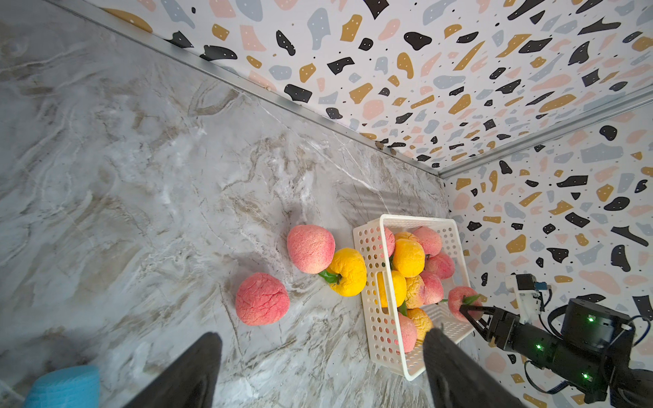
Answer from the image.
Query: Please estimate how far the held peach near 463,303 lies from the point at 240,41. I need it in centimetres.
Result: 63.7cm
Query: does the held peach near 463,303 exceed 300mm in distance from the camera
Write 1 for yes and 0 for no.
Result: 1
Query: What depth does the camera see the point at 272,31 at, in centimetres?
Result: 33.2cm
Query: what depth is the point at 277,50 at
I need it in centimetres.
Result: 36.1cm
